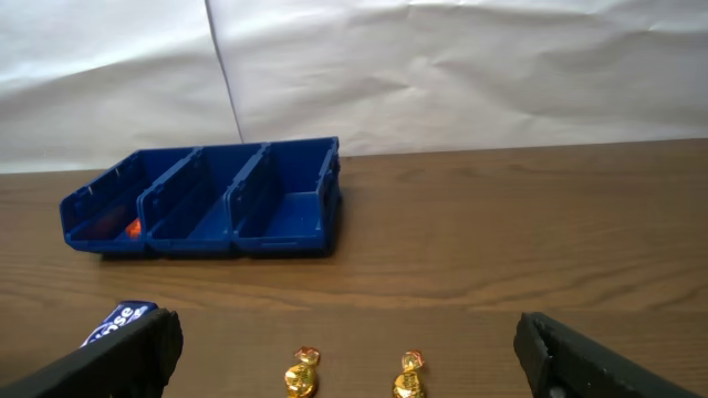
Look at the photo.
To center on the blue tray at pixel column 245, row 198, the arm must translate left.
Counting only the direction the gripper points, the gold foil candy at pixel column 301, row 376 is ahead of the jaw tips by 96 mm.
The forward distance from the fingertips along the gripper's pointing direction to the blue tray at pixel column 245, row 198 is 279 mm.
The planar move that aligns the end effector with the gold foil candy at pixel column 301, row 376 is 39 mm left and 161 mm down.
